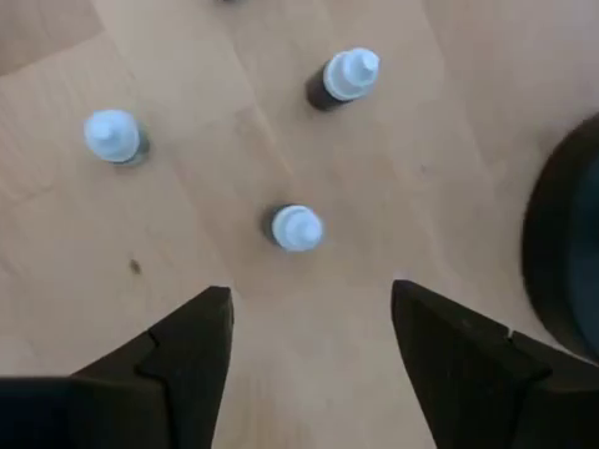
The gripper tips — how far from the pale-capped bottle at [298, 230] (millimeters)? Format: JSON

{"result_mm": 43}

